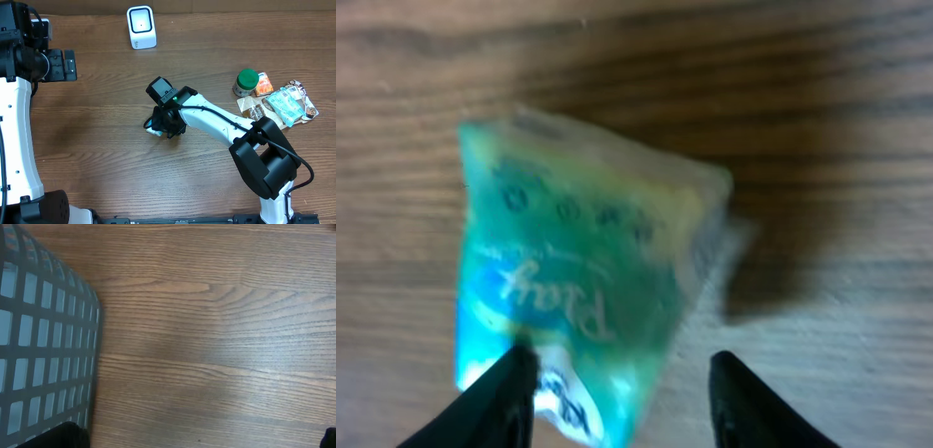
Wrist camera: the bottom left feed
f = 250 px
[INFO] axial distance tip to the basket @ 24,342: 11.9 centimeters.
